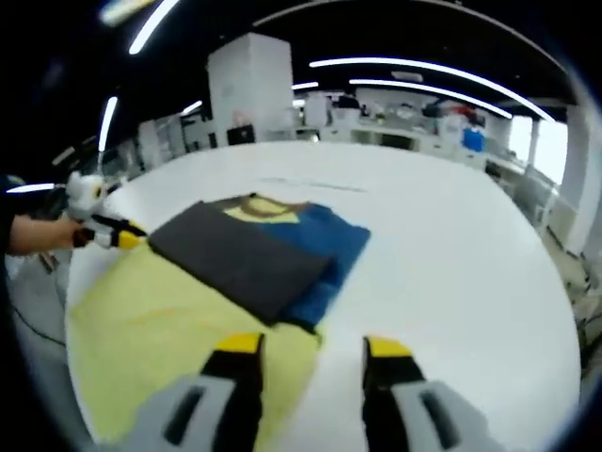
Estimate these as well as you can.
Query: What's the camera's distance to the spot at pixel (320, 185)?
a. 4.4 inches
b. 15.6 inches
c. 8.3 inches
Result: b. 15.6 inches
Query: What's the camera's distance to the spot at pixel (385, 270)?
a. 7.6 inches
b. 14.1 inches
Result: a. 7.6 inches
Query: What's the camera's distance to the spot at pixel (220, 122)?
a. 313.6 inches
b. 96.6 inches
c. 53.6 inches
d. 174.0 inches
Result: b. 96.6 inches
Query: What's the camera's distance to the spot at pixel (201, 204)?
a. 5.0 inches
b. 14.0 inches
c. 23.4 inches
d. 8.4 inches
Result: b. 14.0 inches
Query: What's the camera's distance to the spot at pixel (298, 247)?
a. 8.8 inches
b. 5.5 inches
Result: a. 8.8 inches
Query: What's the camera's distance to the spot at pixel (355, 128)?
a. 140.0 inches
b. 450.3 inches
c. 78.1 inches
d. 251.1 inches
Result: c. 78.1 inches
